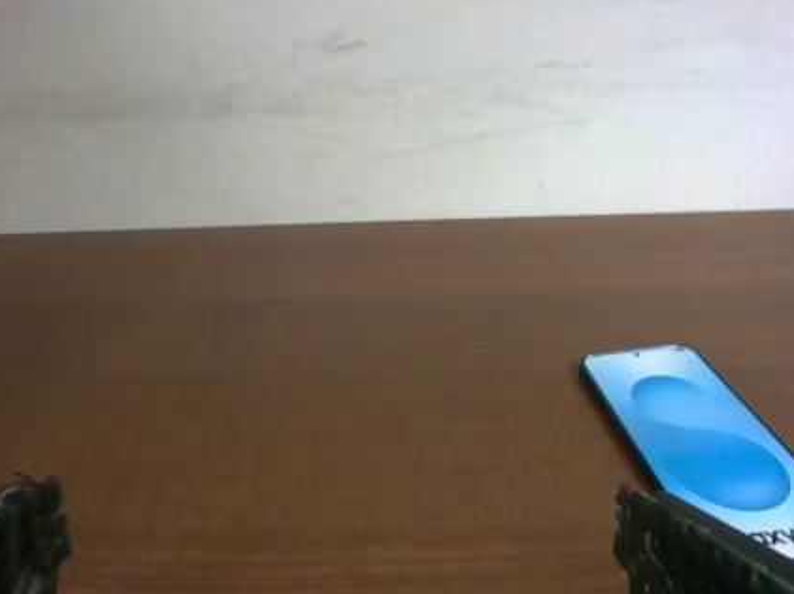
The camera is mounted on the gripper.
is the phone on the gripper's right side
Yes

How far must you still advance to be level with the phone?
17.7cm

